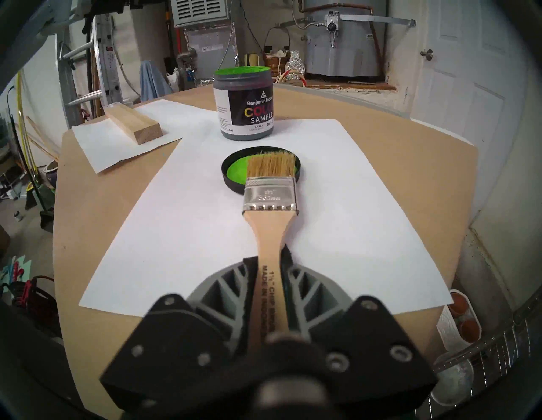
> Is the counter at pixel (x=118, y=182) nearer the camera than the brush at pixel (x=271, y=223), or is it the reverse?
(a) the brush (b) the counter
(a)
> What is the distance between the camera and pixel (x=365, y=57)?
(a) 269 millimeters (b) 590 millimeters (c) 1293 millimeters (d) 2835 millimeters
(c)
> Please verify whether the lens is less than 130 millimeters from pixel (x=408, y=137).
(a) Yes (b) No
(b)
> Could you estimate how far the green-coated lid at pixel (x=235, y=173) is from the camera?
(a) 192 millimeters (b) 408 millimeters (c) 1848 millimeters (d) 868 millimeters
(a)
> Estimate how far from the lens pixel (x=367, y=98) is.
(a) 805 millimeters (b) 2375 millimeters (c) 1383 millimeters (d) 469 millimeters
(c)
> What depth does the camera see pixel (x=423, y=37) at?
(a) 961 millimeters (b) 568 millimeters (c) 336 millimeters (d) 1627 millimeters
(a)
